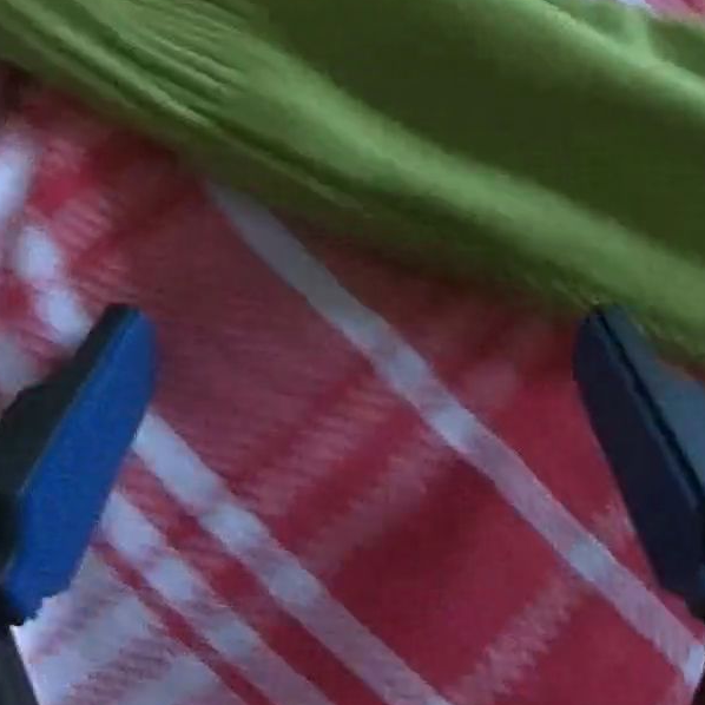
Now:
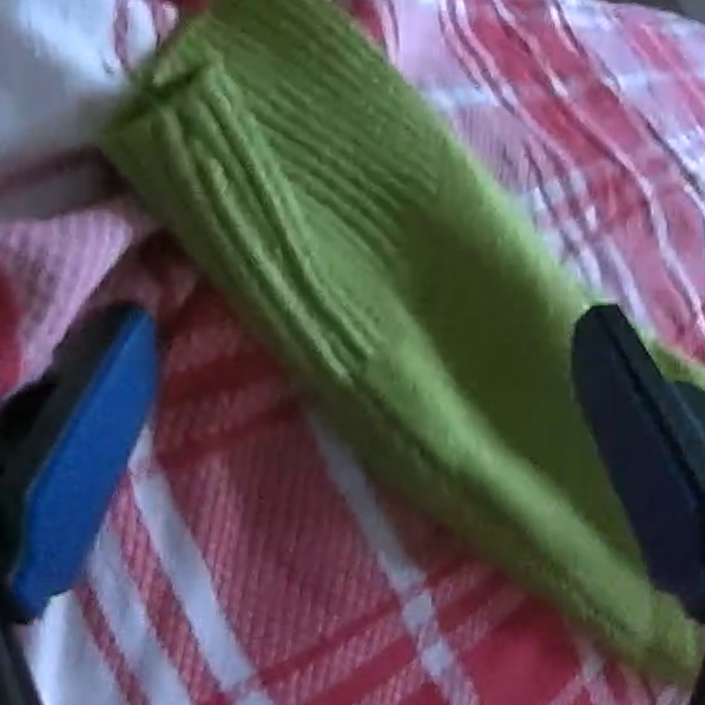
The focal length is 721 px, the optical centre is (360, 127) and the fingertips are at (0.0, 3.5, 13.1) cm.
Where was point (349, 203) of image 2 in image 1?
out of view
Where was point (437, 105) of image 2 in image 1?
out of view
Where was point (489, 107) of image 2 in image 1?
out of view
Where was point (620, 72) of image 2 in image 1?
out of view
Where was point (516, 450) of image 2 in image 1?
[463, 155]
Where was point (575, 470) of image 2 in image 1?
[559, 168]
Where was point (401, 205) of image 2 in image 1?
out of view
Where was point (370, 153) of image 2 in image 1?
out of view
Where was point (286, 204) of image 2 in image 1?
out of view
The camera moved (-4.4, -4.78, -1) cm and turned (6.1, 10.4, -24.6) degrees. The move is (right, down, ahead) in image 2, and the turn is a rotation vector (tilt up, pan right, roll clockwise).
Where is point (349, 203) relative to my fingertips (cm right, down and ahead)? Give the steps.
In image 1: out of view, so can't triangulate
Estimated depth: about 14.2 cm
Right of the camera = (x - centre x) * depth / focal length = (349 - 360) * 14.2 / 721 = -0.2 cm
Down from the camera = (y - centre y) * depth / focal length = (203 - 127) * 14.2 / 721 = 1.5 cm
Offset = (right, down, depth) - fingertips = (-0.2, 1.5, 14.2) - (0.0, 3.5, 13.1) = (-0.2, -2.0, 1.1) cm
Between the fingers? no
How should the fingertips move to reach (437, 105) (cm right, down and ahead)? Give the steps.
In image 1: out of view, so can't triangulate
Estimated depth: about 19.5 cm
Right of the camera = (x - centre x) * depth / focal length = (437 - 360) * 19.5 / 721 = 2.1 cm
Down from the camera = (y - centre y) * depth / focal length = (105 - 127) * 19.5 / 721 = -0.6 cm
Offset = (right, down, depth) - fingertips = (2.1, -0.6, 19.5) - (0.0, 3.5, 13.1) = (2.1, -4.1, 6.4) cm
Between the fingers? no
